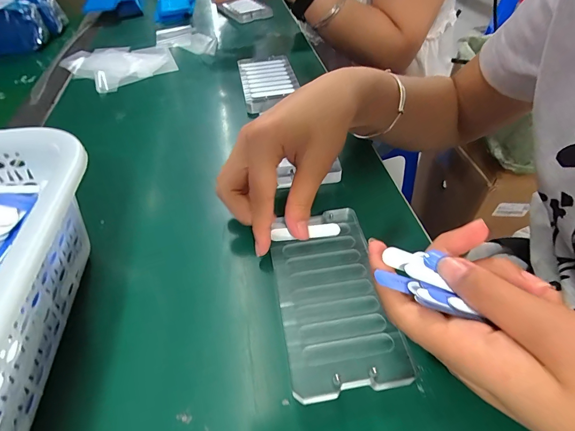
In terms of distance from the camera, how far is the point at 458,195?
2.552 ft

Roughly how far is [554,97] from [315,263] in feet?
0.669

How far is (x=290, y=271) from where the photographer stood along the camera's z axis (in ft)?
0.697

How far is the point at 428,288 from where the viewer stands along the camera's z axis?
6.21 inches

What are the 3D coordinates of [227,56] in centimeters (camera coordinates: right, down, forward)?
(-8.9, -23.7, 47.2)

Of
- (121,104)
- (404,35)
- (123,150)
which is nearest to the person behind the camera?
(123,150)

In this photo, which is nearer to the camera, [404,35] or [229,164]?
[229,164]

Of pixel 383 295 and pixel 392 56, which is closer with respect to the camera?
pixel 383 295

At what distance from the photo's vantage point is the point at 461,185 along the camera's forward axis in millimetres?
761

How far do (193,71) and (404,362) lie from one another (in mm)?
446

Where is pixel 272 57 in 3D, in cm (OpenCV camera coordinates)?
(-2.1, -21.7, 43.4)

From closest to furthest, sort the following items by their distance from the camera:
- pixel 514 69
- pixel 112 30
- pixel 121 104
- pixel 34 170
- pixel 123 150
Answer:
1. pixel 34 170
2. pixel 514 69
3. pixel 123 150
4. pixel 121 104
5. pixel 112 30

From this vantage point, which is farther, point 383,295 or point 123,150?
point 123,150

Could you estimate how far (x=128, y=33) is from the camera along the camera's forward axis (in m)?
0.539

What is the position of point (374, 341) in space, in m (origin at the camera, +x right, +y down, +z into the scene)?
(0.049, 0.072, 0.179)

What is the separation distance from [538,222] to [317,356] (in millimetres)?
257

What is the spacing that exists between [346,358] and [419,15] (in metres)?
0.526

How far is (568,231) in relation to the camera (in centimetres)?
21.9

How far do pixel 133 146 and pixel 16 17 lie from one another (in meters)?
0.336

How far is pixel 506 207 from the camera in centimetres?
72.1

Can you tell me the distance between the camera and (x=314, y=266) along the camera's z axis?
0.214m

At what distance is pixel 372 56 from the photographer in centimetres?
50.3

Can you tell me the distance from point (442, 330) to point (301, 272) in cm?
9.2
